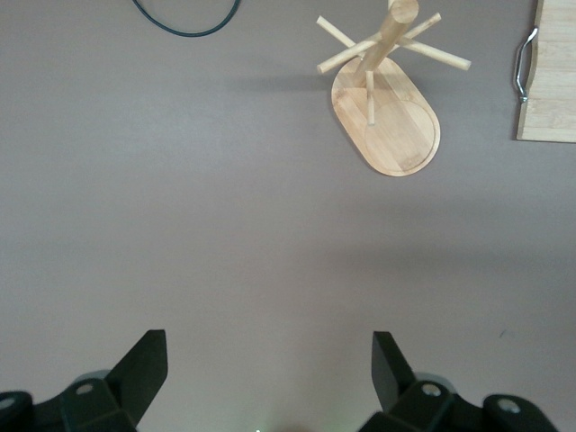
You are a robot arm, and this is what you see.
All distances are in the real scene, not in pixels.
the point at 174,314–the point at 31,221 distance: 32.2 cm
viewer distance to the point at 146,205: 64.6 cm
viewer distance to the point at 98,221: 65.4 cm
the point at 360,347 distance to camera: 67.5 cm
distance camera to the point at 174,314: 67.9 cm
